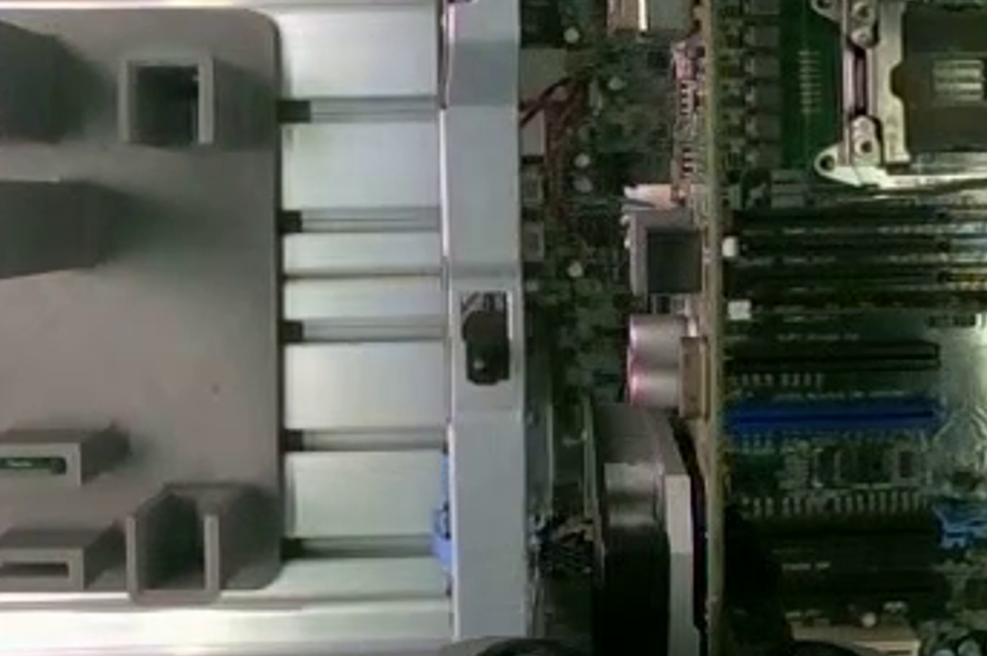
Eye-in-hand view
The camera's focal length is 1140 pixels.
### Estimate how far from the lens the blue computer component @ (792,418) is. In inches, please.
about 15.6 inches

